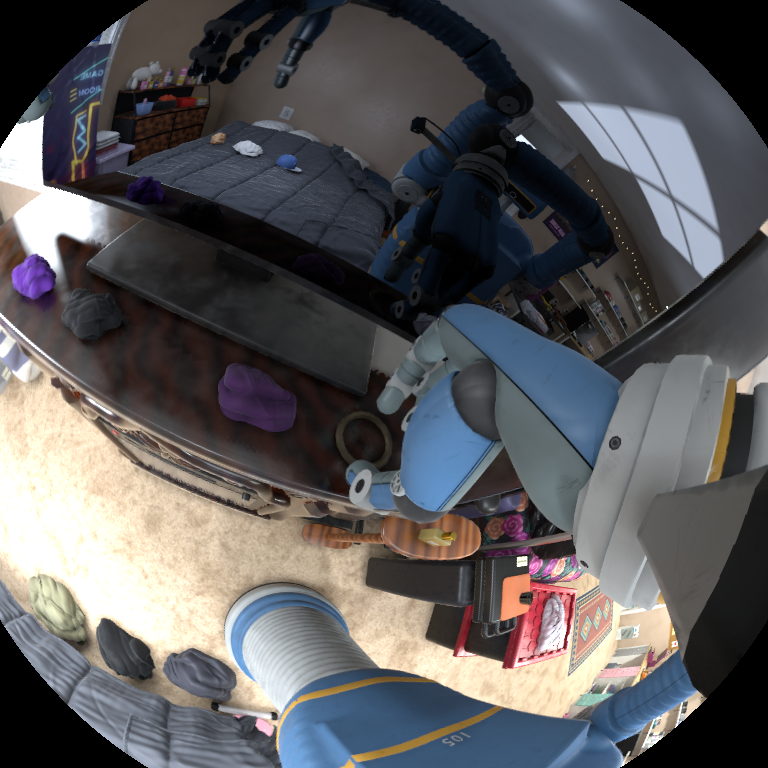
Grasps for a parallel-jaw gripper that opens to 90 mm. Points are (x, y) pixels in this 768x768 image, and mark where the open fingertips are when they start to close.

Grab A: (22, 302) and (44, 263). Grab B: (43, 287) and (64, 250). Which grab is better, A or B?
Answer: A

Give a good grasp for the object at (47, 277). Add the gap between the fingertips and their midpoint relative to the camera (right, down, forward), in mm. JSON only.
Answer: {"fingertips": [[11, 296], [53, 265]], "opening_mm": 71, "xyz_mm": [-415, -122, 97]}

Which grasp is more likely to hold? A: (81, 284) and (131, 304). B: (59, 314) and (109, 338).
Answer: B

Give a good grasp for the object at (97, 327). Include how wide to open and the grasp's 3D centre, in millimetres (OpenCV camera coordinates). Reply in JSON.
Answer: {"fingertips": [[70, 337], [115, 296]], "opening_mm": 70, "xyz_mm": [-298, -70, 156]}

